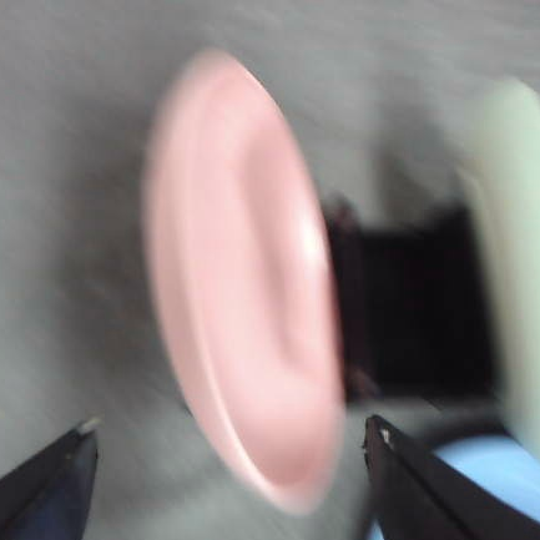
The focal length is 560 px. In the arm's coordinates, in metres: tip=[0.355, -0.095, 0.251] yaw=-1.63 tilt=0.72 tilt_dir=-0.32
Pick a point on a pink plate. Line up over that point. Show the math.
Pink plate: pixel (233, 223)
Where the gripper would land: (153, 472)
Error right in the picture ~ 0.026 m
Error up in the picture ~ 0.113 m
Picture right, in the arm's axes = (cos(yaw), sin(yaw)) = (cos(-1.63), sin(-1.63)) = (-0.059, -0.998)
Picture up, in the arm's axes = (-sin(yaw), cos(yaw)) = (0.998, -0.059)
Move = error right * picture right + error up * picture up = 0.026 * (-0.059, -0.998) + 0.113 * (0.998, -0.059) = (0.111, -0.033) m
Goal = tip + move = (0.355, -0.095) + (0.111, -0.033) = (0.466, -0.128) m
Distance to move = sqrt(0.111**2 + (-0.033)**2) = 0.116 m
Lined up before moving (within 0.02 m)? 0.116 >= 0.02, so no
